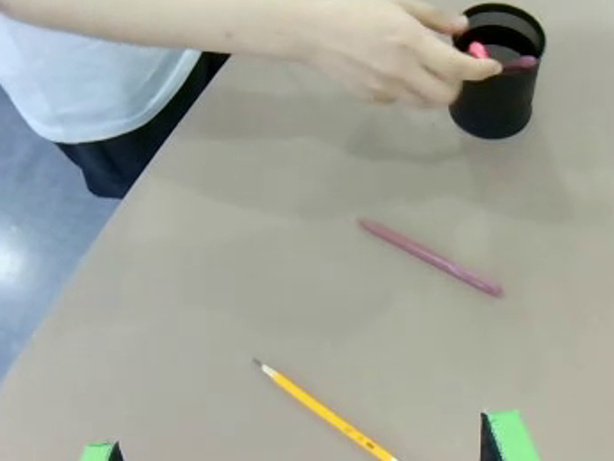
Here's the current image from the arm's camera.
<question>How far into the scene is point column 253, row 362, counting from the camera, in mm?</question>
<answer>roughly 540 mm</answer>
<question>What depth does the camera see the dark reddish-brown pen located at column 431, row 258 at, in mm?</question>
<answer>roughly 551 mm</answer>
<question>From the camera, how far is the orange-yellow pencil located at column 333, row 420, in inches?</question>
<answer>roughly 19.8 in</answer>
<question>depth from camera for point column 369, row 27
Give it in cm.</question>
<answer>roughly 46.7 cm</answer>
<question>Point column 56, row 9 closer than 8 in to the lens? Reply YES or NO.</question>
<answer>NO</answer>
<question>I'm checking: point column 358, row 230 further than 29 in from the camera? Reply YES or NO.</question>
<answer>NO</answer>
